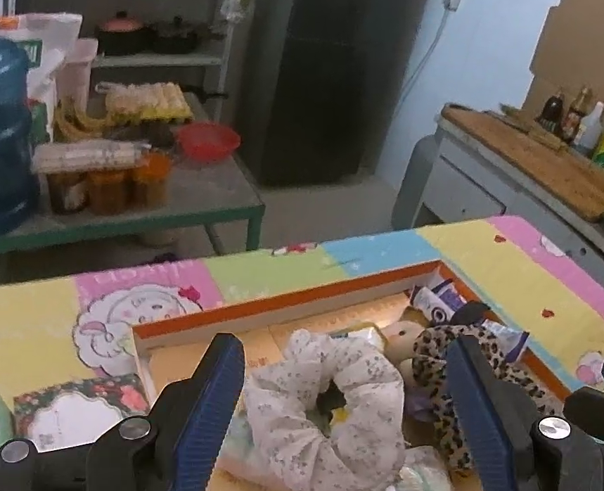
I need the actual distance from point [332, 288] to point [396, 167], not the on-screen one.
About 80.4 inches.
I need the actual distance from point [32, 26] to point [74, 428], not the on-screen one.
About 44.9 inches.
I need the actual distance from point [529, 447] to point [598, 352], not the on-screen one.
About 16.9 inches.
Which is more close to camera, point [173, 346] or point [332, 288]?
Point [173, 346] sits closer.
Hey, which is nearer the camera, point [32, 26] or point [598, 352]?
Point [598, 352] is nearer.
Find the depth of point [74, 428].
Estimated at 7.6 inches.
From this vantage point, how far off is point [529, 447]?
2.7 inches or so.
